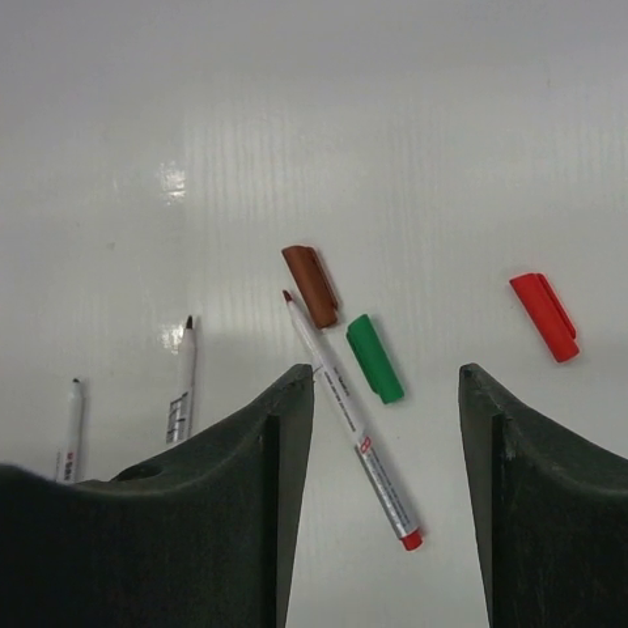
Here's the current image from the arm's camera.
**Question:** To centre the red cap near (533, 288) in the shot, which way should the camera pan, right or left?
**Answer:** Right.

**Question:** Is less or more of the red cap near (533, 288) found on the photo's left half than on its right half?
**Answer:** Less.

